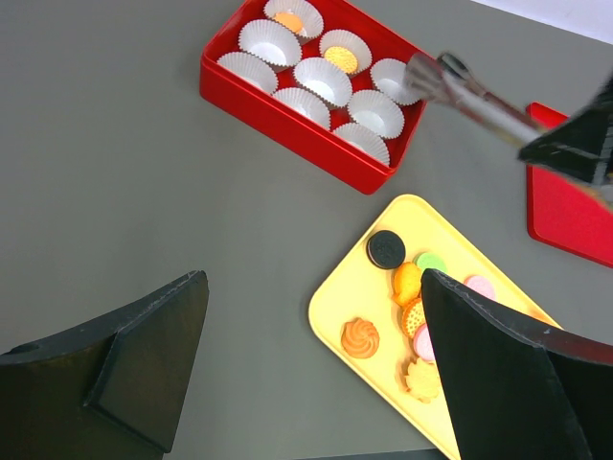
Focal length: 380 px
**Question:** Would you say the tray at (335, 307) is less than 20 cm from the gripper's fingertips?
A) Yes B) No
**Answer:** B

